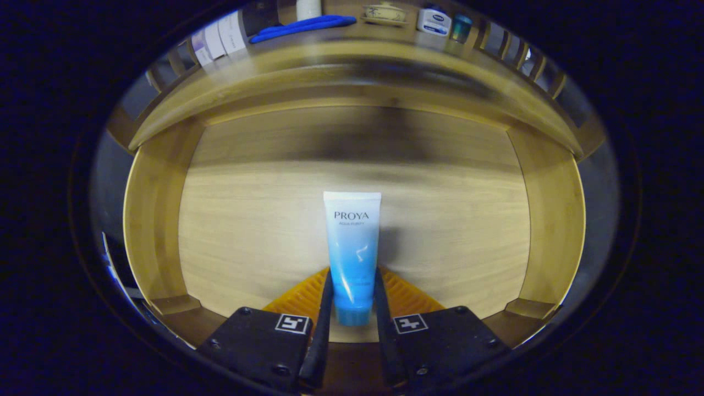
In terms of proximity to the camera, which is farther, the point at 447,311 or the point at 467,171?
the point at 467,171

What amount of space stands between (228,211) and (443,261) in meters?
0.233

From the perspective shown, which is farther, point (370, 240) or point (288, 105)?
point (288, 105)

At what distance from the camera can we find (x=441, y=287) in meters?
0.141

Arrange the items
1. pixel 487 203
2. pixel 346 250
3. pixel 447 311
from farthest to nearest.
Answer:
1. pixel 487 203
2. pixel 346 250
3. pixel 447 311

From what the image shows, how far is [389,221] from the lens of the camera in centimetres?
15.8

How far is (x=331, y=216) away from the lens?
10.7 centimetres

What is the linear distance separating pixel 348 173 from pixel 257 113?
17.0cm

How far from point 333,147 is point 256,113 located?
0.452 feet

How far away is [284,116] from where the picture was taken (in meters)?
0.187

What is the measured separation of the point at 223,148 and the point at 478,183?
0.327 metres

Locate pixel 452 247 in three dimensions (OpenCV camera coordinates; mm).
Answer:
(94, 52, 152)

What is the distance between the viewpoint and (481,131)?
19.0 cm

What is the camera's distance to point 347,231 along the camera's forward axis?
10.8 cm

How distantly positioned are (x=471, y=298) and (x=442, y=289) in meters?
0.048

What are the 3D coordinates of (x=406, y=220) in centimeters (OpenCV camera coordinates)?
(4.5, 2.0, 15.9)

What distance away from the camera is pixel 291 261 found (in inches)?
5.83

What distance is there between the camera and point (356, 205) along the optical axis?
106mm

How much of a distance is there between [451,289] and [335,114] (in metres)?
0.258

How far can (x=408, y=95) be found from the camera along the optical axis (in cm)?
16.4

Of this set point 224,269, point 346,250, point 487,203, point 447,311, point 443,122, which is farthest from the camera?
point 443,122

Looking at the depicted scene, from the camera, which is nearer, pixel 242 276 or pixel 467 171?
pixel 242 276

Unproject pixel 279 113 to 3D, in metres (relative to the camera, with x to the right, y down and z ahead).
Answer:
(-0.102, -0.133, 0.189)
